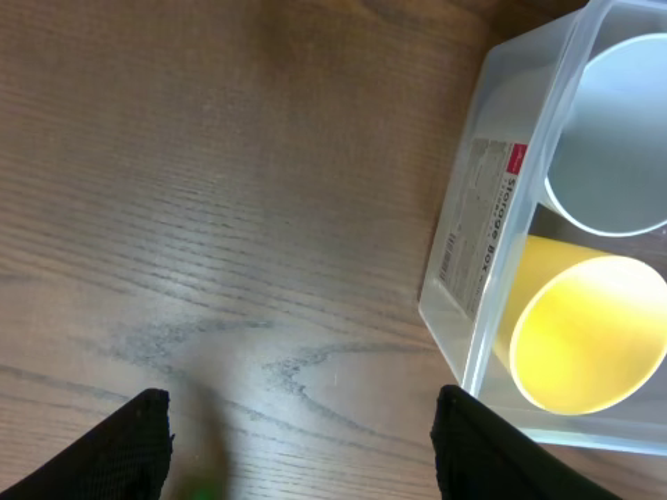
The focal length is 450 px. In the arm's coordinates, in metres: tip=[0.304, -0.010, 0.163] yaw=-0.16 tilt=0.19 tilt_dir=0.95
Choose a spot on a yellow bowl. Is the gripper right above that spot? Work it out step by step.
Yellow bowl: pixel (587, 325)
Where the gripper would land: (264, 222)
Offset right in the picture ~ 0.160 m
Offset up in the picture ~ -0.040 m
Picture right, in the arm's axes = (cos(yaw), sin(yaw)) = (cos(-0.16), sin(-0.16)) = (0.987, -0.159)
Picture up, in the arm's axes = (-sin(yaw), cos(yaw)) = (0.159, 0.987)
Move = offset right * picture right + offset up * picture up = 0.160 * (0.987, -0.159) + (-0.040) * (0.159, 0.987) = (0.152, -0.065) m
Goal = tip + move = (0.304, -0.010) + (0.152, -0.065) = (0.456, -0.075) m
Distance to move = sqrt(0.152**2 + (-0.065)**2) = 0.165 m
Lined up (within 0.02 m)? 0.165 >= 0.02, so no
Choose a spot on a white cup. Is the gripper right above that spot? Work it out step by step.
White cup: pixel (645, 143)
Where the gripper would land: (264, 222)
Offset right in the picture ~ 0.177 m
Offset up in the picture ~ 0.049 m
Picture right, in the arm's axes = (cos(yaw), sin(yaw)) = (cos(-0.16), sin(-0.16)) = (0.987, -0.159)
Picture up, in the arm's axes = (-sin(yaw), cos(yaw)) = (0.159, 0.987)
Move = offset right * picture right + offset up * picture up = 0.177 * (0.987, -0.159) + 0.049 * (0.159, 0.987) = (0.182, 0.020) m
Goal = tip + move = (0.304, -0.010) + (0.182, 0.020) = (0.486, 0.010) m
Distance to move = sqrt(0.182**2 + 0.020**2) = 0.183 m
Lined up (within 0.02 m)? 0.183 >= 0.02, so no
